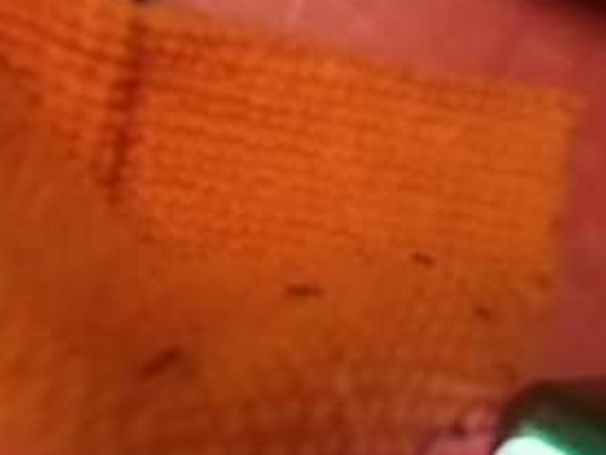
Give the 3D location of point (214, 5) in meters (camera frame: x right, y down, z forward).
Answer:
(-0.010, -0.025, 0.082)

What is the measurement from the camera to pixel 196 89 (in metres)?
0.072

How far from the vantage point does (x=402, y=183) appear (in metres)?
0.079

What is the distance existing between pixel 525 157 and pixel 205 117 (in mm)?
35

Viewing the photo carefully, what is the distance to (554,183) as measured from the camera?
0.269ft

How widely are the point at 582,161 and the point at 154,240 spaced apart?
50 millimetres

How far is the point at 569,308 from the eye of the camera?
0.288ft

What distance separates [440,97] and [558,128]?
1.4 cm

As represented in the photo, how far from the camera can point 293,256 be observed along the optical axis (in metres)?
0.076

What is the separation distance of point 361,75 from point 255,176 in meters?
0.016

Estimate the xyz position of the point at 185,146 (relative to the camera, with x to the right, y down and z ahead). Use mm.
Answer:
(-12, -8, 72)

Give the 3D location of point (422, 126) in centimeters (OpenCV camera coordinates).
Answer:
(1.3, -1.1, 7.9)

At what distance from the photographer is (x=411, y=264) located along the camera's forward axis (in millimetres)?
78

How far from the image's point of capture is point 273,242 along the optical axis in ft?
0.248

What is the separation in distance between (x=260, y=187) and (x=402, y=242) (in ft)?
0.055

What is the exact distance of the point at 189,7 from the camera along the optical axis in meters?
0.082

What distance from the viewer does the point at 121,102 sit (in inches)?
2.69
